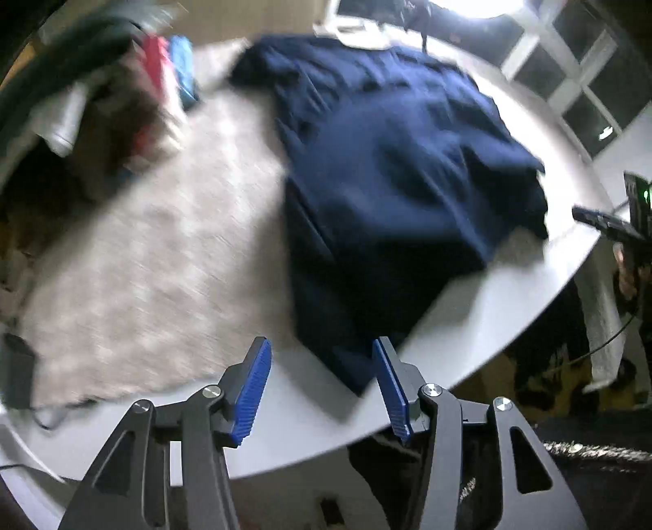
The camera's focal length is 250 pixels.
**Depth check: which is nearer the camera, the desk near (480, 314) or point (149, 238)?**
point (149, 238)

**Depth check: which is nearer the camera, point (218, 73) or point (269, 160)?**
point (269, 160)

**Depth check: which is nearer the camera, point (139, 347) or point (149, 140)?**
point (139, 347)

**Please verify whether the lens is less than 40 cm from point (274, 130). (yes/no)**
yes

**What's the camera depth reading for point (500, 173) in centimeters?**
18.0

